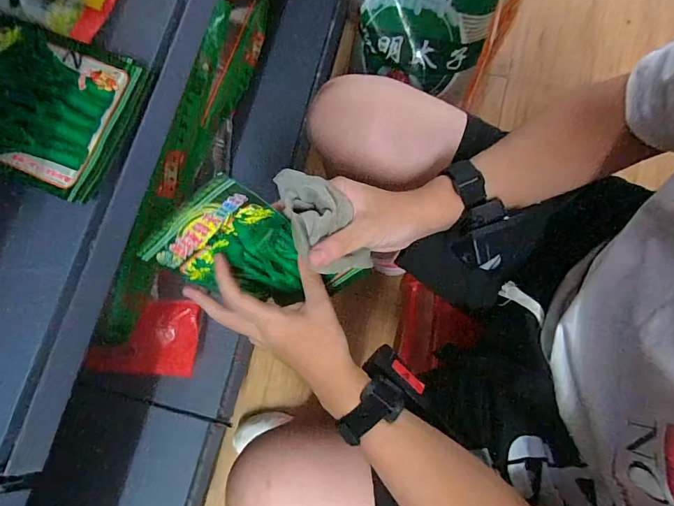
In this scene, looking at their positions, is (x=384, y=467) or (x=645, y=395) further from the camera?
(x=384, y=467)

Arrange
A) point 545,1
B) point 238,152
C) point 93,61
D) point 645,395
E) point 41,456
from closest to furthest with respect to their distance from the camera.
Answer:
point 645,395, point 41,456, point 93,61, point 238,152, point 545,1

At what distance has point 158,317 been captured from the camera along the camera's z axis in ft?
2.191

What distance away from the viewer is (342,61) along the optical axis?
982 mm

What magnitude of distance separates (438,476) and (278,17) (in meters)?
0.854

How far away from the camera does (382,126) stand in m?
0.444

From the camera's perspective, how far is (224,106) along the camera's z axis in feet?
2.474

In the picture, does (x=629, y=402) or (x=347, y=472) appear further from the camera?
(x=347, y=472)

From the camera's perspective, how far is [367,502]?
34.6 centimetres

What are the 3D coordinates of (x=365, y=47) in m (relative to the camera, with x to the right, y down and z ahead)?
(0.049, -0.360, 0.749)

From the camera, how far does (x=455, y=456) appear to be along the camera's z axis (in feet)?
1.111

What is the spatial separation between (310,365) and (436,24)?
60.5 centimetres

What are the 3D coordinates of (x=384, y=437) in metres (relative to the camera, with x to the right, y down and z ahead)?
(0.039, 0.154, 0.336)

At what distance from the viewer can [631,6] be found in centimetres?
113.5

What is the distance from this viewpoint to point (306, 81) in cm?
88.8

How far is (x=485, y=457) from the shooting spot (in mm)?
370

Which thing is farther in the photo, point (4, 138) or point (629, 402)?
point (4, 138)

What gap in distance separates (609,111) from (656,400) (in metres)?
0.247

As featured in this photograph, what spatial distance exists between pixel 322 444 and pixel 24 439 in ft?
0.822

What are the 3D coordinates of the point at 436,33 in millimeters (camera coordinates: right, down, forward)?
(161, -357, 699)

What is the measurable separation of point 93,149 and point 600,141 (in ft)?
1.418

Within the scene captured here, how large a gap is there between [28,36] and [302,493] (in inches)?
18.25

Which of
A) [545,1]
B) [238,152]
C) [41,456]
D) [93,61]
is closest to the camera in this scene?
[41,456]
